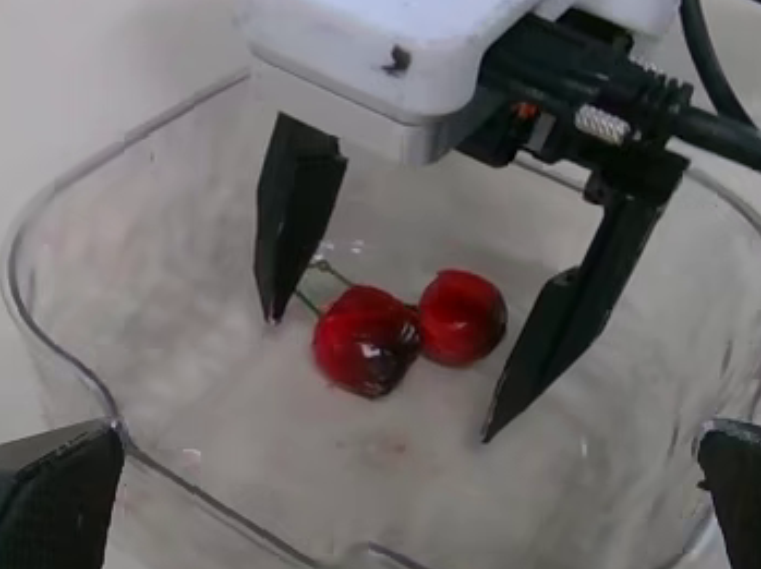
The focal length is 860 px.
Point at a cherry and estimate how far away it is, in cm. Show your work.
Location: (461, 308)
Edge pixels: (462, 271), (462, 365)
Apparent span = 365 - 271 = 94 px
Physical span ≈ 2.9 cm
Depth = focal length · physical span / apparent span = 860 · 2.9 / 94 = 26.5 cm
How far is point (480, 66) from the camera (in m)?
0.138
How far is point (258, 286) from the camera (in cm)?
26.3
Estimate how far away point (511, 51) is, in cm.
13.6
